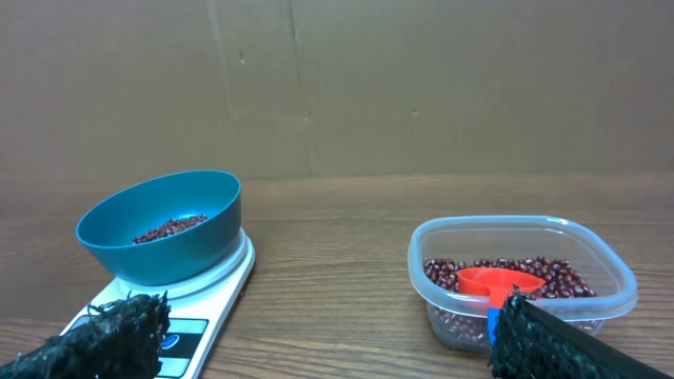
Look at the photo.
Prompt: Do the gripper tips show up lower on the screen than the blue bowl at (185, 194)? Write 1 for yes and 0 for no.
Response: 1

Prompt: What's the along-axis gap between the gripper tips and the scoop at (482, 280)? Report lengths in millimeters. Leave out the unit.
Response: 151

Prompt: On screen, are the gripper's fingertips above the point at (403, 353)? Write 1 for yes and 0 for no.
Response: 1

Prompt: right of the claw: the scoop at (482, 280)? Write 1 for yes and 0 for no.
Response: 1

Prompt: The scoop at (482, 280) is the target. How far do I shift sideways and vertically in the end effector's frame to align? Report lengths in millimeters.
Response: right by 121 / down by 114

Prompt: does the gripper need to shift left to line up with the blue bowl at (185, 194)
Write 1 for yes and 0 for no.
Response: 1

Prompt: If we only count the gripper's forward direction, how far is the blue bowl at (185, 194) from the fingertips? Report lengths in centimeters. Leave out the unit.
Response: 33.0

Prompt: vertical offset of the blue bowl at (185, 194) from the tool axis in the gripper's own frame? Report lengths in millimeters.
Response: down by 122

